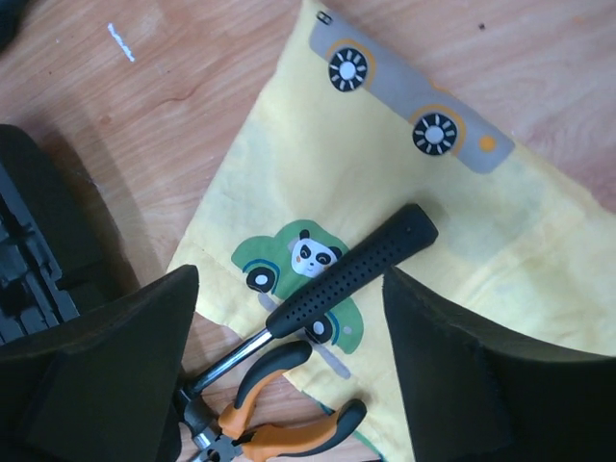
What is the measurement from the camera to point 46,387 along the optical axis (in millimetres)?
60

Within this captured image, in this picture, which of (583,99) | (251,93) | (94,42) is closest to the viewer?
(583,99)

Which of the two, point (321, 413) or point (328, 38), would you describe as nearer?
point (328, 38)

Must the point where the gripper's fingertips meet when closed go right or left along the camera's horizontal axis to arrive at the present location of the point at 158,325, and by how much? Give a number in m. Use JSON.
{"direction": "left", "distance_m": 0.035}

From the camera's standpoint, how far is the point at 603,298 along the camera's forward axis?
16.2 cm

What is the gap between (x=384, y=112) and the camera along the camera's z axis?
0.551 ft

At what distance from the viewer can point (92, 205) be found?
0.251 m

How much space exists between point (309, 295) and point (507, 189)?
0.354 ft

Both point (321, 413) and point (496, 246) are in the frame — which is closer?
point (496, 246)

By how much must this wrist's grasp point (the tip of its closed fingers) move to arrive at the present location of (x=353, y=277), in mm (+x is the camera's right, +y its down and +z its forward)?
(31, 5, 40)

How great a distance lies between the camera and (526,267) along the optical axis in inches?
6.70

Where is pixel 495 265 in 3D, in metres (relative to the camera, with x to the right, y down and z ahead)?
(0.090, 0.017, 0.176)

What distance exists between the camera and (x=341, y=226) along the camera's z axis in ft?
0.640

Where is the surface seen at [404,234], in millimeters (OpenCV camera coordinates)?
(47, 3, 177)

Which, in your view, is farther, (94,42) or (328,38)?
(94,42)

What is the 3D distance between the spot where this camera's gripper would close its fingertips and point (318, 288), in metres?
0.052

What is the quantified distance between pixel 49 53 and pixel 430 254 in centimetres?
26.2

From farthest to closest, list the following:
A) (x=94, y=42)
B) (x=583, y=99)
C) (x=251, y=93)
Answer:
(x=94, y=42), (x=251, y=93), (x=583, y=99)

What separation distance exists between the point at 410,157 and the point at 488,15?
0.072m

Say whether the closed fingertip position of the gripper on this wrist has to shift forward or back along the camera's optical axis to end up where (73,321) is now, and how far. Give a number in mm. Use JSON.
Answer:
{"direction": "back", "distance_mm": 59}

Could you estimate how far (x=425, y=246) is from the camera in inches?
6.96

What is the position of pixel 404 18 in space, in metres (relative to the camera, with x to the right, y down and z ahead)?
(0.047, -0.099, 0.175)

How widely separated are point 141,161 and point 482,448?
8.99 inches

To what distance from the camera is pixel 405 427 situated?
0.210m

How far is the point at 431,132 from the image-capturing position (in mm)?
163

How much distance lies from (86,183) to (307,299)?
171 millimetres
